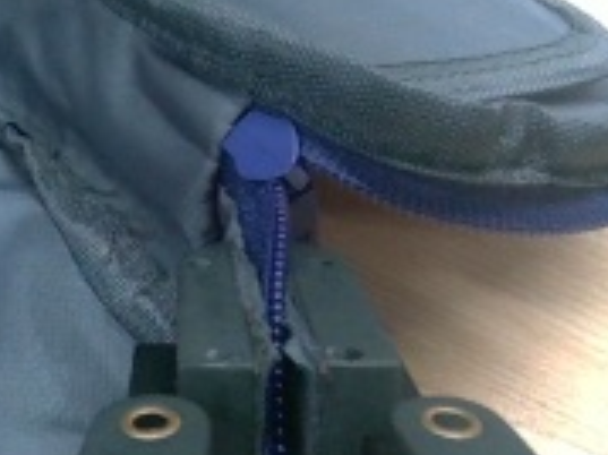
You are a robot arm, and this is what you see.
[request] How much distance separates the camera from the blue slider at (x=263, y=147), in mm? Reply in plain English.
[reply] The distance from the camera to the blue slider at (x=263, y=147) is 109 mm.
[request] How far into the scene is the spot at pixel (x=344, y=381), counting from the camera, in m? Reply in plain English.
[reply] In camera coordinates, the spot at pixel (x=344, y=381) has a depth of 0.076 m.
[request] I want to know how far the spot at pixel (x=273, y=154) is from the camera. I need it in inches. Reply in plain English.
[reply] Relative to the camera, the spot at pixel (x=273, y=154) sits at a depth of 4.2 in.
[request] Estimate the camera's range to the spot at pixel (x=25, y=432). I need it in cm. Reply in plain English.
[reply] The distance from the camera to the spot at pixel (x=25, y=432) is 10.9 cm.
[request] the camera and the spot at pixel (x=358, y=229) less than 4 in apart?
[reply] Nope.
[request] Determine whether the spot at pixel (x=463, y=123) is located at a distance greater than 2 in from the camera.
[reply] Yep.
